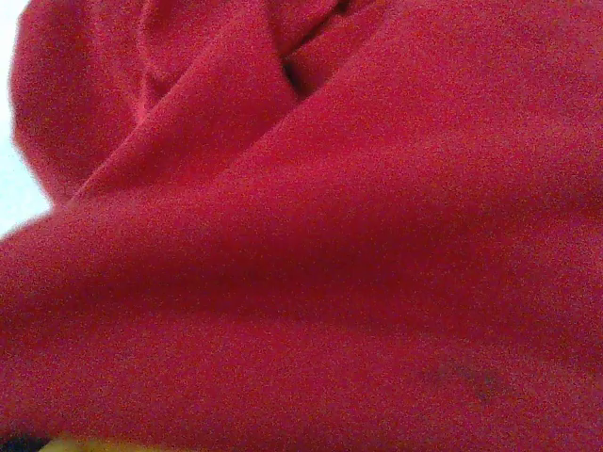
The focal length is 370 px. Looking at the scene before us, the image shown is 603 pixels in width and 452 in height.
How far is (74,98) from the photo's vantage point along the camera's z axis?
17.6 cm

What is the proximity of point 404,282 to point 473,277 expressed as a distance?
0.64 inches

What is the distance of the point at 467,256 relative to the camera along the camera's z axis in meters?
0.085

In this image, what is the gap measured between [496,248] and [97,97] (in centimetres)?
18.1

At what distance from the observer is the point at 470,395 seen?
2.75 inches

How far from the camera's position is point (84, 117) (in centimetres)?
17.4

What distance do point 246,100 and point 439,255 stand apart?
8.7 centimetres

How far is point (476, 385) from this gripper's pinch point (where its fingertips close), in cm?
4.0

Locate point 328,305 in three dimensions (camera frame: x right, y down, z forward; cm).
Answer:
(0.7, 1.7, 8.0)

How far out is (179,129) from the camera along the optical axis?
12.5 cm

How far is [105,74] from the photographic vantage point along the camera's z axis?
17.7 cm

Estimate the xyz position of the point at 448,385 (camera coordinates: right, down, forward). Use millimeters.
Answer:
(30, 31, 72)

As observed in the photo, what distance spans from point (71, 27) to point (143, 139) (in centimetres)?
10.7

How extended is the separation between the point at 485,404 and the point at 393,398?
1.7 centimetres

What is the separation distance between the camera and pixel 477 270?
8.5cm

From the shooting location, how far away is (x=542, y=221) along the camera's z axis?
88 mm

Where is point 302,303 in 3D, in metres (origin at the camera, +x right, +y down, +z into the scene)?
(0.001, 0.016, 0.080)

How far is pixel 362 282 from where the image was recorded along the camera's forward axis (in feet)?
0.269
